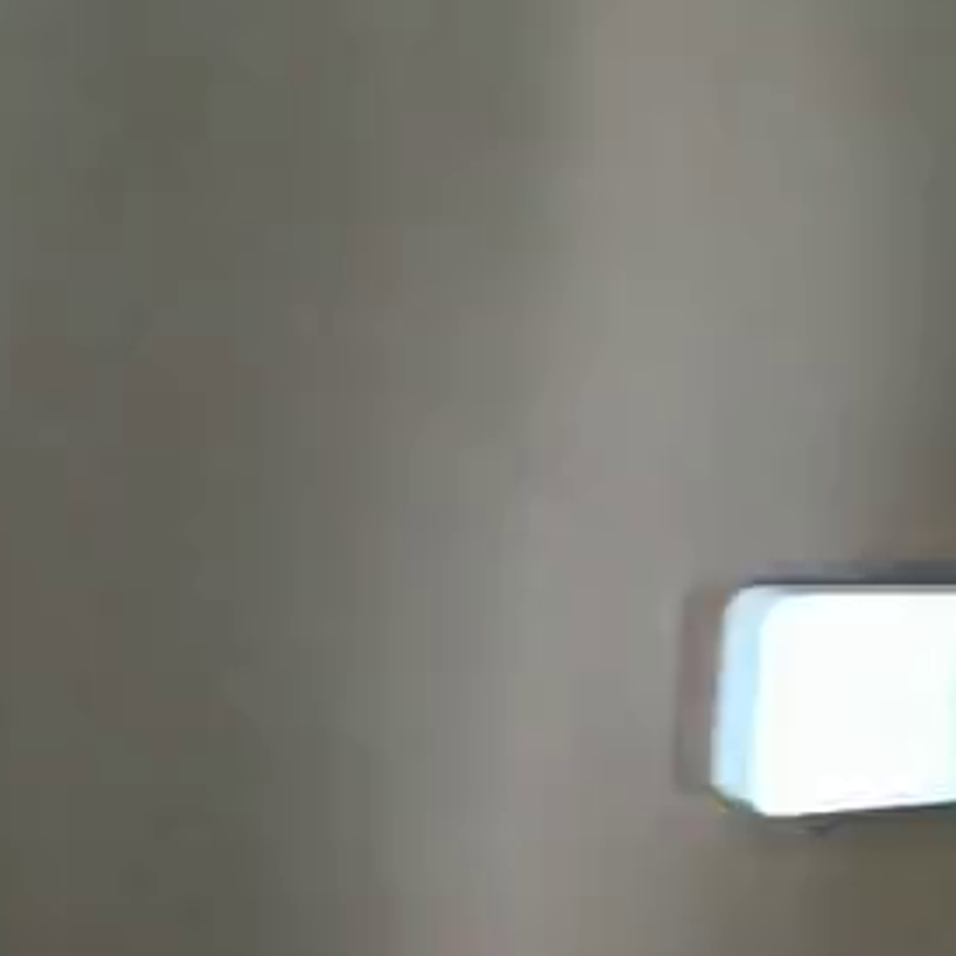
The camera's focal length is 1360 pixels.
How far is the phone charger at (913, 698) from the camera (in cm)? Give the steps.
Physical span ~ 8.7 cm
Endpoints: (913, 590), (913, 803)
Apparent span = 803 - 590 = 213 px
Depth = focal length * physical span / apparent span = 1360 * 8.7 / 213 = 55.5 cm
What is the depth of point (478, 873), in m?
0.509
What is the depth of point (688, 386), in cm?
51.1
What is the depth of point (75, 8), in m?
0.410
